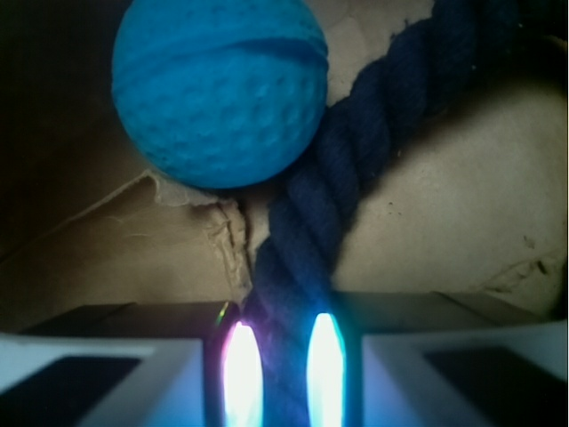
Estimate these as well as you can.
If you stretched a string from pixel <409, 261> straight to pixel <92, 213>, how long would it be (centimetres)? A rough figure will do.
8 centimetres.
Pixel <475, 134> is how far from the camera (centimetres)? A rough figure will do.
6 centimetres.
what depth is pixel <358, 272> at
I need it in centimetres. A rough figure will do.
6 centimetres.
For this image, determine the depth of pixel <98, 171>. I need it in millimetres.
76 millimetres.
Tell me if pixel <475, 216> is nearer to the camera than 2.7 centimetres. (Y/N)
N.
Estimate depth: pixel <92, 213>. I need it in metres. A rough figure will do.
0.08 metres.
